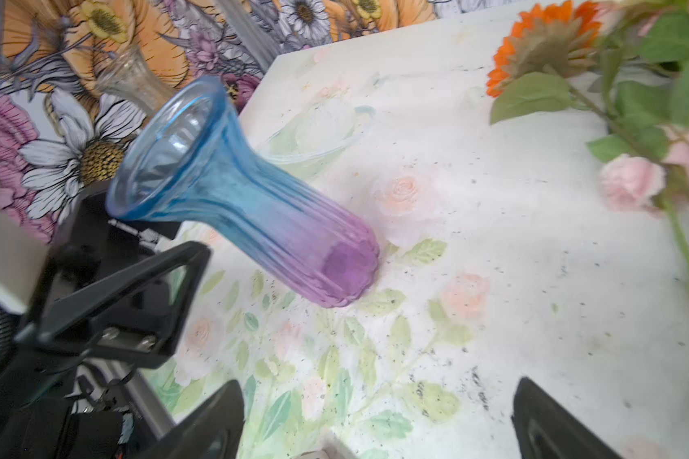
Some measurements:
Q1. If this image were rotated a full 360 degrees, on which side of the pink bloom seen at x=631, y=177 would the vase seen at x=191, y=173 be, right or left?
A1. Left

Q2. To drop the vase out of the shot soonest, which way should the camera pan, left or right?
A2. Right

